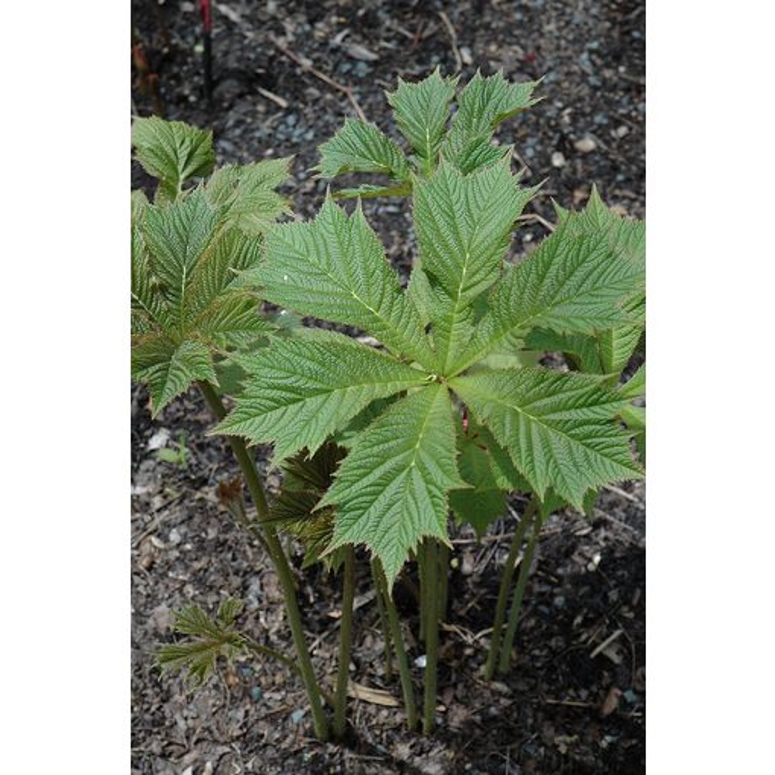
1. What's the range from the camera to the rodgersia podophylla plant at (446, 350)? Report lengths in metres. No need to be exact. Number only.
1.4
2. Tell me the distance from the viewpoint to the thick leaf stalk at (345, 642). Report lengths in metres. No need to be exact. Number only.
1.7
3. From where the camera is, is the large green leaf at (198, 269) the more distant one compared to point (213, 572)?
No
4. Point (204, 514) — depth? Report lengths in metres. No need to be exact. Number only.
2.1
